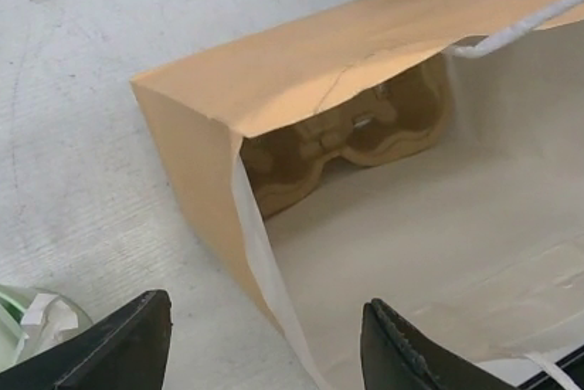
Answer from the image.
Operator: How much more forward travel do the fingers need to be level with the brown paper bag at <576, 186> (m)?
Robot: To be level with the brown paper bag at <576, 186>, the gripper must still advance 0.138 metres.
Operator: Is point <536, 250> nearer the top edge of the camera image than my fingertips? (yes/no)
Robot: Yes.
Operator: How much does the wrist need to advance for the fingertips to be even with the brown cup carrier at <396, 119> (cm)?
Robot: Counting only the direction the gripper points, the brown cup carrier at <396, 119> is ahead of the jaw tips by 24.8 centimetres.
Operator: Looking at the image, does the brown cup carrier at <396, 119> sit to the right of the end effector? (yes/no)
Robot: Yes.
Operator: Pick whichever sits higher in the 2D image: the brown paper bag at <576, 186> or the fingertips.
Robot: In the 2D image, the brown paper bag at <576, 186> appears higher than the fingertips.
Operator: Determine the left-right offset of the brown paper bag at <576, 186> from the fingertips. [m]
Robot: The arm's lateral step to align the jaws with the brown paper bag at <576, 186> is 0.165 metres to the right.
